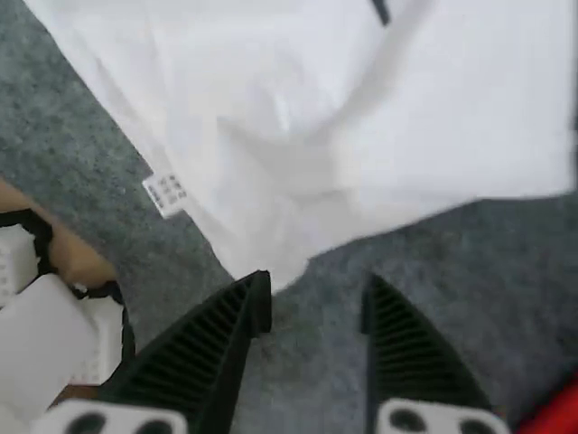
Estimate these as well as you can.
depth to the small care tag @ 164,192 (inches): 6.7
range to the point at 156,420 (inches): 2.9
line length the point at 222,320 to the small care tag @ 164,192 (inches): 3.2
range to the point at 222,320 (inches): 4.2
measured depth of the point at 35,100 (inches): 6.4
